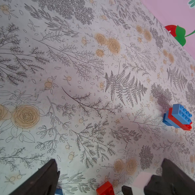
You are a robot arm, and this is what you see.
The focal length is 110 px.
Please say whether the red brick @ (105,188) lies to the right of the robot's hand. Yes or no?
No
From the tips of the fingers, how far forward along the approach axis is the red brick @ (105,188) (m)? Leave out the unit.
0.066
